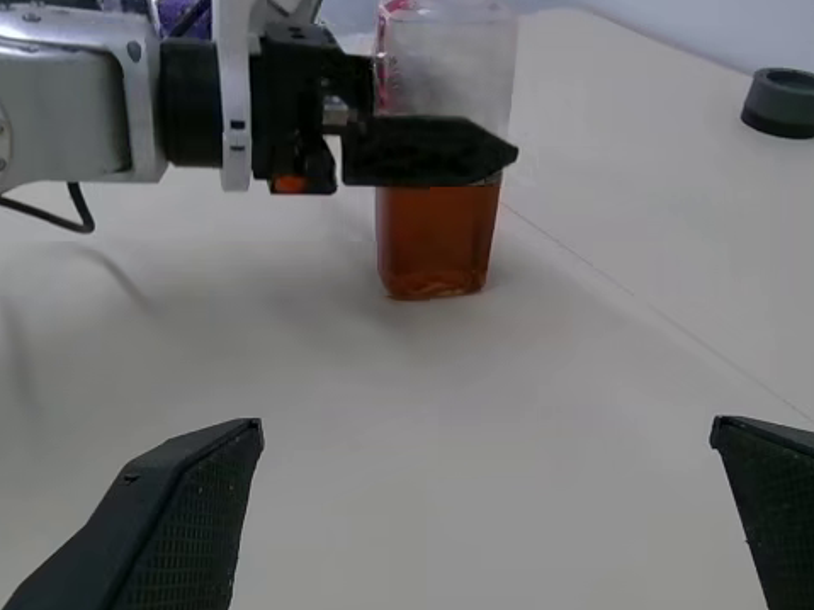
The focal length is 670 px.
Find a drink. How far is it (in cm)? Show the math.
Location: (435, 233)
Endpoints: (377, 246), (494, 234)
Size in pixels = sqrt((494 - 377)**2 + (246 - 234)**2) = 118 px
Actual size ~ 5.8 cm
Depth = focal length * actual size / size in pixels = 670 * 5.8 / 118 = 32.9 cm
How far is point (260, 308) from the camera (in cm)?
32.5
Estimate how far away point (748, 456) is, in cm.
9.3
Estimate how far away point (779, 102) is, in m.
0.51
